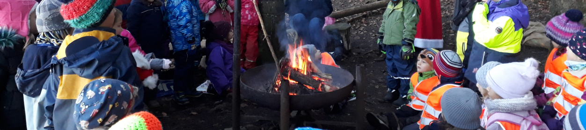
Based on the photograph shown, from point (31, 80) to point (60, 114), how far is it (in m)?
0.63

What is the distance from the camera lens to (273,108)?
141 inches

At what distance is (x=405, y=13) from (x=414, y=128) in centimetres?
201

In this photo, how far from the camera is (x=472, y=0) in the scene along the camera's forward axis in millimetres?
5203

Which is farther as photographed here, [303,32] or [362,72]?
[303,32]

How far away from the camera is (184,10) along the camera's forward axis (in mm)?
5531

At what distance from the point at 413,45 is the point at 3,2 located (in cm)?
510

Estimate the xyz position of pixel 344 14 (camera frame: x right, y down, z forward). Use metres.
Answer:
(1.32, -1.29, 9.58)

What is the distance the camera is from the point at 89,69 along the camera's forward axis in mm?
2664

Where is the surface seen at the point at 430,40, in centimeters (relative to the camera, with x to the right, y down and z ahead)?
(230, -41, 625)

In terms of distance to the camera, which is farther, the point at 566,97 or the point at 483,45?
the point at 483,45

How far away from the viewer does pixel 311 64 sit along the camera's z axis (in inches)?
175

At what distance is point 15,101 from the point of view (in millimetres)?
3613

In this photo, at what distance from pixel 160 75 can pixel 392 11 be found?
3777mm

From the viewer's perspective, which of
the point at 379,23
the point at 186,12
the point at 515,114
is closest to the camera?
the point at 515,114

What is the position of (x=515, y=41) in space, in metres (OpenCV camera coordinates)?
(2.59, -0.28, 4.35)

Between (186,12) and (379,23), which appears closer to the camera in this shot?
(186,12)

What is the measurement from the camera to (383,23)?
18.6 feet

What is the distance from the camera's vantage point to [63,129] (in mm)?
2732

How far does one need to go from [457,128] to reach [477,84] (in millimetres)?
761

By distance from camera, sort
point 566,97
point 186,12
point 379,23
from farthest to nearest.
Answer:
1. point 379,23
2. point 186,12
3. point 566,97

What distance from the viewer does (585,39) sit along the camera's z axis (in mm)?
3061

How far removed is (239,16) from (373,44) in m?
5.54
